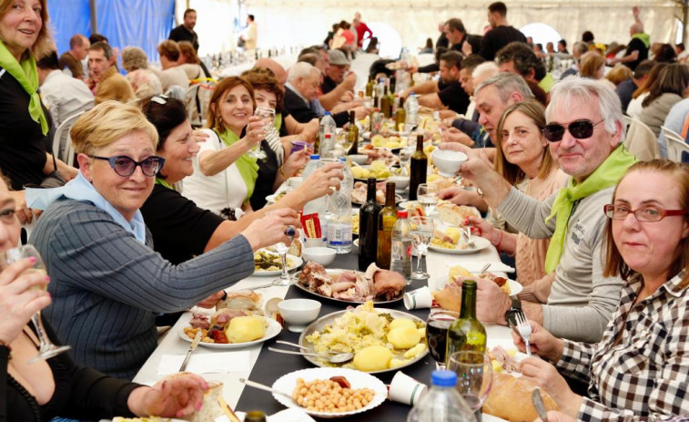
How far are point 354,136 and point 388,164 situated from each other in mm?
353

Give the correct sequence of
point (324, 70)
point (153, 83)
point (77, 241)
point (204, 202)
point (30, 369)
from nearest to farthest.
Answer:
point (30, 369), point (77, 241), point (204, 202), point (153, 83), point (324, 70)

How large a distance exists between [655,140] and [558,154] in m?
3.42

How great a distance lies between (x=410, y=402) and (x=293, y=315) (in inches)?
21.6

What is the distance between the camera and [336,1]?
68.4 ft

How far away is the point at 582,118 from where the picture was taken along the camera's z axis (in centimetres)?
242

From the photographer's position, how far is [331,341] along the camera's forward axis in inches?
72.9

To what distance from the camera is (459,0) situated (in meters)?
20.4

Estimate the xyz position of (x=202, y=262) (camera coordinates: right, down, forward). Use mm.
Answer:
(-402, 144, 1916)

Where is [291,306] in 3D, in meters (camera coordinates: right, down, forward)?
(-0.16, 0.28, 2.02)

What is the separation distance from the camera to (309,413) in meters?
1.49

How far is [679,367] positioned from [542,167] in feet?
6.05

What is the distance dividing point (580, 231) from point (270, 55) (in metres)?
13.1

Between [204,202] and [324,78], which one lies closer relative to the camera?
[204,202]

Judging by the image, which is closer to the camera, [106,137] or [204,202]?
[106,137]

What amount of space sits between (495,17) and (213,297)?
7.49m

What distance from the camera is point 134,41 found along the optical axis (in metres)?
12.5

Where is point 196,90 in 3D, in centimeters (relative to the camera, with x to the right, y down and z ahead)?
(-189, -153, 862)

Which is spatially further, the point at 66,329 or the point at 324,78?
the point at 324,78

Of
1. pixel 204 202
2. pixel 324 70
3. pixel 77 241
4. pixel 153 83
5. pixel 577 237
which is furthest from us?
pixel 324 70

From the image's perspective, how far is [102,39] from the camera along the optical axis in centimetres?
944

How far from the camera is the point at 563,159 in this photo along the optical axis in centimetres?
244

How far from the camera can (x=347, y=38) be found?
13172mm
